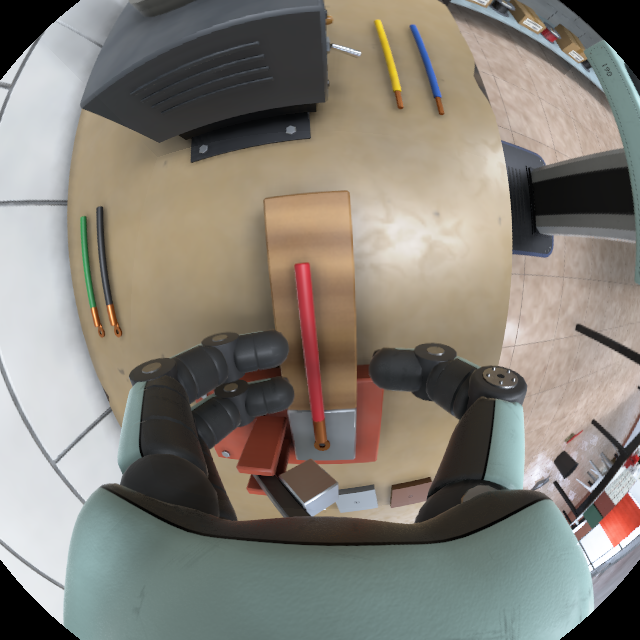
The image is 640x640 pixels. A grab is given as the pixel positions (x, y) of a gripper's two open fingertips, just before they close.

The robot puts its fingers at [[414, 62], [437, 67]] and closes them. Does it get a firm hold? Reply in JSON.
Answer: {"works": true}

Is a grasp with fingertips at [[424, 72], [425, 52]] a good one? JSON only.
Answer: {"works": false, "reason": "too_narrow"}

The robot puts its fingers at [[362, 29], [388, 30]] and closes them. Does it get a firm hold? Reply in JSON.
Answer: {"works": false, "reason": "off_balance"}

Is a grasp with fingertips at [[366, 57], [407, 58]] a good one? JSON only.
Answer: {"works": true}

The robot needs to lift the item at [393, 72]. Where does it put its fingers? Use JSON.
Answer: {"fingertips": [[375, 58], [399, 60]]}

